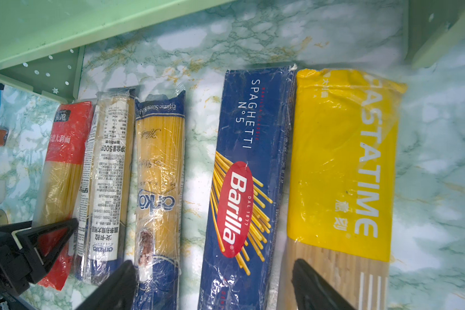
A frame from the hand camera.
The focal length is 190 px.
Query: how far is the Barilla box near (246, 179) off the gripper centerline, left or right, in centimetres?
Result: Right by 3.3 centimetres.
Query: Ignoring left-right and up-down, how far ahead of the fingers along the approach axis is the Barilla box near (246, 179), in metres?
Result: 0.090 metres.
